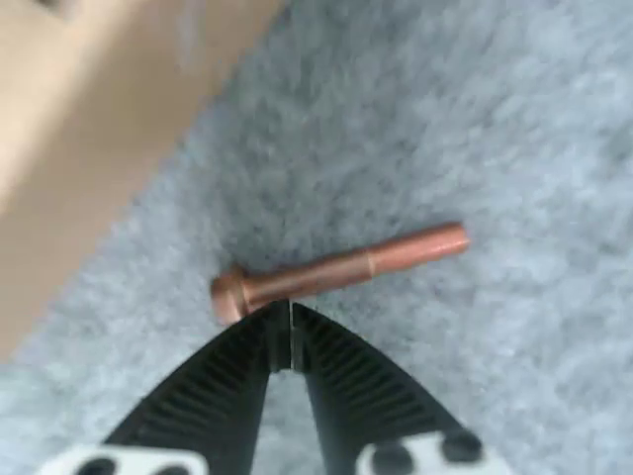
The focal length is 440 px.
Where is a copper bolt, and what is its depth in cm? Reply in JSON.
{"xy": [342, 269], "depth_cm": 13.4}
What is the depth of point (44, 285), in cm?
12.1
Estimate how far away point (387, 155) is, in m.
0.132
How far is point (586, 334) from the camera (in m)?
0.144
